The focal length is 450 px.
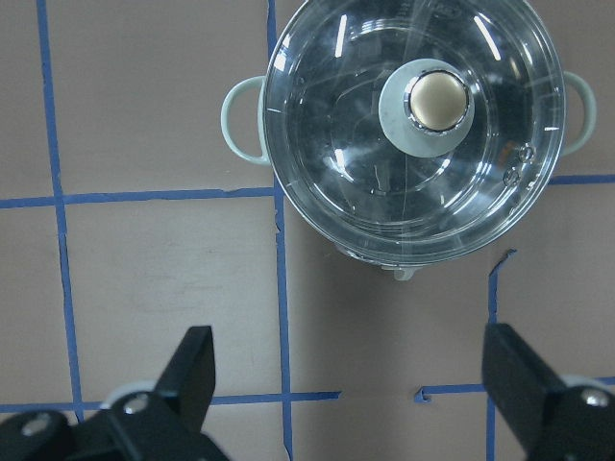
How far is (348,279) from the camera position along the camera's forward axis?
0.497 metres

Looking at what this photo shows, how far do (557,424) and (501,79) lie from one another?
1.087 ft

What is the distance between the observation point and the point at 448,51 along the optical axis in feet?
1.208

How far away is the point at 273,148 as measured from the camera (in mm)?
358

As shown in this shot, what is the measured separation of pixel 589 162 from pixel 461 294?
206mm

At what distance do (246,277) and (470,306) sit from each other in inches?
9.96

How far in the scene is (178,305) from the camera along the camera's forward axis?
0.493m

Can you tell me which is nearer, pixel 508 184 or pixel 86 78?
pixel 508 184

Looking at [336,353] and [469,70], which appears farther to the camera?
[336,353]

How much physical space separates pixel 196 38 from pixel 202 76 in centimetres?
4.0

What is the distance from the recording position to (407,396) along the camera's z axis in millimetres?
503

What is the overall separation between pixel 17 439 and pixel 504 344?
0.120 m

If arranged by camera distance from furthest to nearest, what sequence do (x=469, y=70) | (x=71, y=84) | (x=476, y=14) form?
(x=71, y=84) > (x=469, y=70) > (x=476, y=14)

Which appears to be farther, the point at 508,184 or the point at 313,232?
the point at 313,232

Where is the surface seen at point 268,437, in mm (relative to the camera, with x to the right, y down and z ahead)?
(-47, 231, 501)

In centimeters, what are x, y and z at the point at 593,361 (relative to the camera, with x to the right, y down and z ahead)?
(32.3, 14.8, 50.7)

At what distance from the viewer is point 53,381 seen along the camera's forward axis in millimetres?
493

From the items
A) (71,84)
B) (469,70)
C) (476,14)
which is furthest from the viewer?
(71,84)

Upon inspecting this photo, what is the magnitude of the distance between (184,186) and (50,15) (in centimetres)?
23.0

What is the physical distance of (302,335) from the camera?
0.498 metres

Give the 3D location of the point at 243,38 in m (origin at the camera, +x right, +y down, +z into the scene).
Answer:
(-0.072, -0.209, 0.481)

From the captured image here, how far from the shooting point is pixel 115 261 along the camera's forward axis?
0.489 m

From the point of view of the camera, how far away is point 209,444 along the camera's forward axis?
0.276 feet
